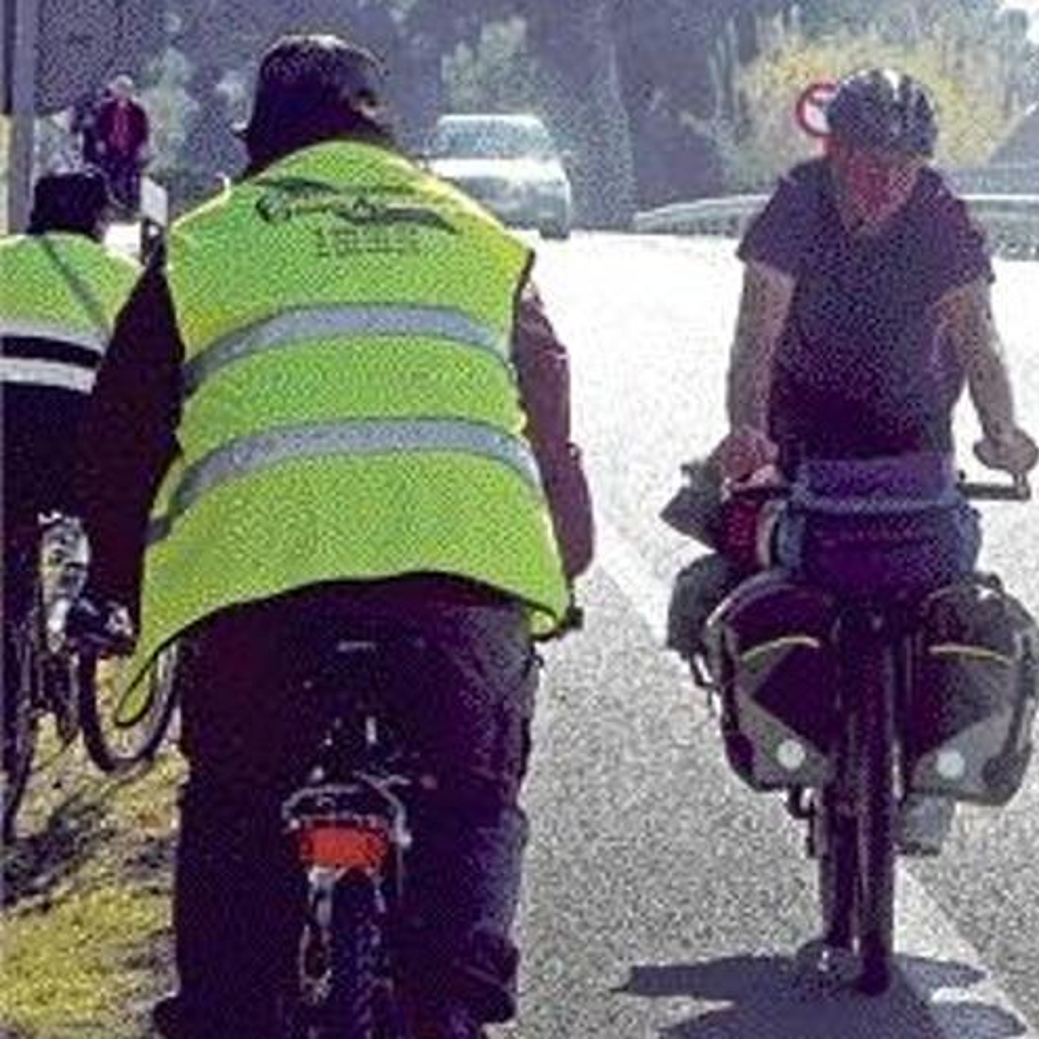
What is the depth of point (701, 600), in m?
11.531
